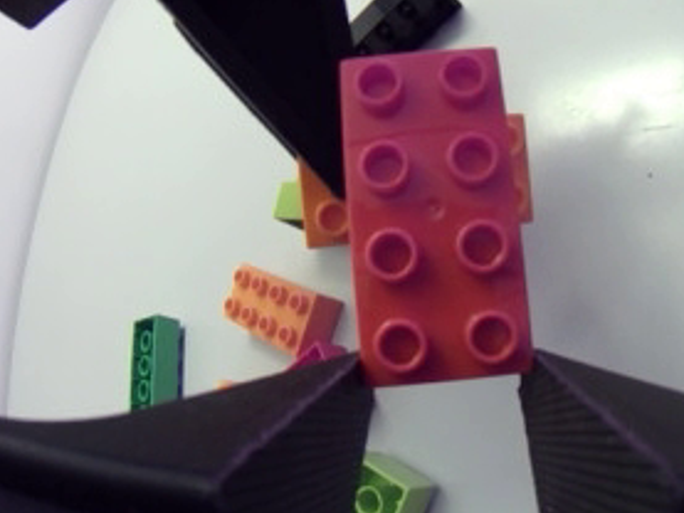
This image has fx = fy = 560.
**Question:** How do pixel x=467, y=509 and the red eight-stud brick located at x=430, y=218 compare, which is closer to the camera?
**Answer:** The red eight-stud brick located at x=430, y=218.

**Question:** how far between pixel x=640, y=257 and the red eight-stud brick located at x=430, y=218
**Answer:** 0.118 meters.

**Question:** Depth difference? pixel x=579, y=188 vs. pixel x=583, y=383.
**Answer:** 0.128 meters.

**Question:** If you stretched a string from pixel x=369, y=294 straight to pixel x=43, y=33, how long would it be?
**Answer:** 0.854 meters.

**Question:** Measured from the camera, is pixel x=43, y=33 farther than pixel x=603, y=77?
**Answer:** Yes.

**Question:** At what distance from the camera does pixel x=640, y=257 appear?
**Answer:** 0.179 meters.

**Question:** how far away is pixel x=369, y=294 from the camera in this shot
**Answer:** 0.102 meters.

